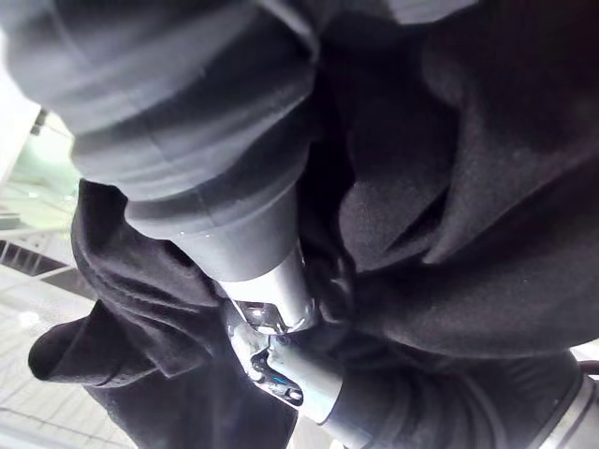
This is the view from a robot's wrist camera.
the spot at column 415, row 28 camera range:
6.6cm
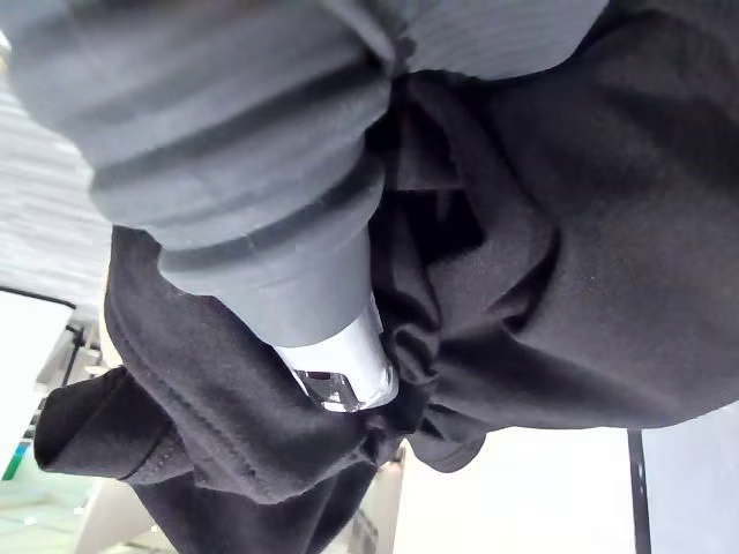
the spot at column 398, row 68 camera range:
7.0cm
